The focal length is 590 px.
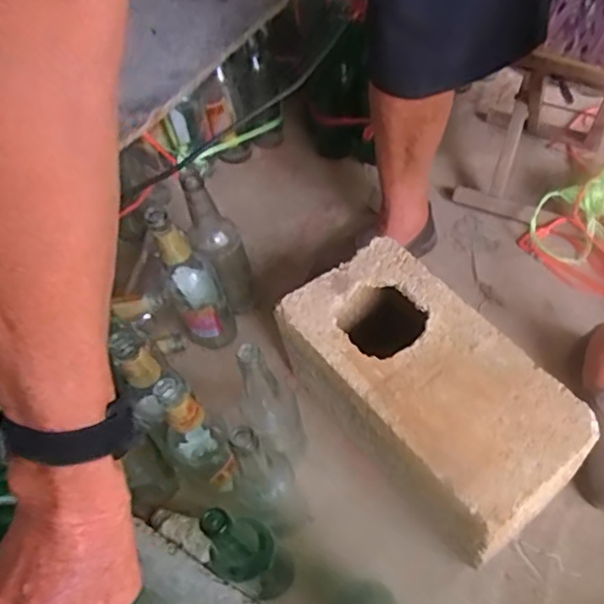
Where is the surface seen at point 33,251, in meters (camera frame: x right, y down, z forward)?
(-0.116, -0.019, 0.300)

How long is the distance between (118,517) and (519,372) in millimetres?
459

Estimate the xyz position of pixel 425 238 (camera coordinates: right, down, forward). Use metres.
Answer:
(0.212, -0.102, 0.987)

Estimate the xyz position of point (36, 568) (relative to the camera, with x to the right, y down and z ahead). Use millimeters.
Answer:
(-151, 157, 361)

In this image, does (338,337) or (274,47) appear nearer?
(338,337)

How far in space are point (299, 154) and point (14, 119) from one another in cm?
94.5

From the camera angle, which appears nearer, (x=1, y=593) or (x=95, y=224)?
(x=95, y=224)

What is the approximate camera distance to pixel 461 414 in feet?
2.06

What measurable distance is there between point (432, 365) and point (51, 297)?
17.97 inches

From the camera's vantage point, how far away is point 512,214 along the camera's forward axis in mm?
1069

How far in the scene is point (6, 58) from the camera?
0.875 ft

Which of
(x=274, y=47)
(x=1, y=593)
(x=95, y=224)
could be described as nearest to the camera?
(x=95, y=224)

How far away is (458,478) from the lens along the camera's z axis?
58.8cm

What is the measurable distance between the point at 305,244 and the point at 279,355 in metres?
0.23

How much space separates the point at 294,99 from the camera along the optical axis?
1179 mm

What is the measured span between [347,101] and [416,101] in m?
0.35

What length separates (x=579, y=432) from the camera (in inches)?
23.28

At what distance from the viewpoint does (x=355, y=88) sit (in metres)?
1.07

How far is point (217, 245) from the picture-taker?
2.820 ft

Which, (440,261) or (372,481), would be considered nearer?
(372,481)

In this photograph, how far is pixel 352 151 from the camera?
1188mm

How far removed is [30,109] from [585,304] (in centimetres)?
89.3

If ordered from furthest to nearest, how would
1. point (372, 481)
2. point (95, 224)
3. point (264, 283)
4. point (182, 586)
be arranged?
1. point (264, 283)
2. point (372, 481)
3. point (182, 586)
4. point (95, 224)
